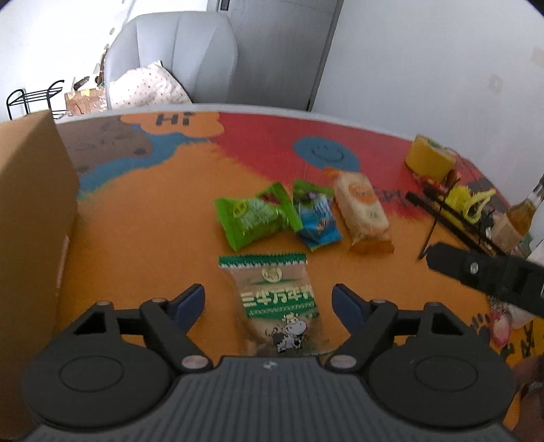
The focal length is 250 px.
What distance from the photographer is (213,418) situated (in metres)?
0.040

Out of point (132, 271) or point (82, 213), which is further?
point (82, 213)

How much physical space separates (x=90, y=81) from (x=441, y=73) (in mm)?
1963

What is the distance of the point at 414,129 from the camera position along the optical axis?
832mm

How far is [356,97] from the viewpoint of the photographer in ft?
4.017

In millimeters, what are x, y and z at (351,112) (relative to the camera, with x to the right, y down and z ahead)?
(473, -662, 1292)

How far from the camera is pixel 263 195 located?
0.209 m

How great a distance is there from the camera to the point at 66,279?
0.479 feet

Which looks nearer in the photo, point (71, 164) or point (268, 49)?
point (71, 164)

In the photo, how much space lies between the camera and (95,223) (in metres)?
0.186

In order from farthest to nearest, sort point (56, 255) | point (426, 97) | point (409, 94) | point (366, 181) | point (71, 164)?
point (409, 94)
point (426, 97)
point (366, 181)
point (71, 164)
point (56, 255)

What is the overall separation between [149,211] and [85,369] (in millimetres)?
179

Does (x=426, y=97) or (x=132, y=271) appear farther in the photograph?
(x=426, y=97)

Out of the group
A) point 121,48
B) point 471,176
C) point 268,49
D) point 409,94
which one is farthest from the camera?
point 268,49

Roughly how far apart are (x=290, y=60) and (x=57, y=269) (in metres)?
1.876

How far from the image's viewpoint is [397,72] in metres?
0.866

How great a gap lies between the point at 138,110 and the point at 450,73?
95.2cm

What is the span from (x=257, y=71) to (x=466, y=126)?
57.14 inches

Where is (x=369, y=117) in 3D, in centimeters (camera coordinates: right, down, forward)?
(51.0, -56.2, 113.2)

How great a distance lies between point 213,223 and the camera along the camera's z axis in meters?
0.211

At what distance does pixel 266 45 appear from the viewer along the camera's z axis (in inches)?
55.71

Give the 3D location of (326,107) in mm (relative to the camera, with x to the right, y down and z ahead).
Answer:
(399, -839, 1592)

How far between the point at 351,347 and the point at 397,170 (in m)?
0.350
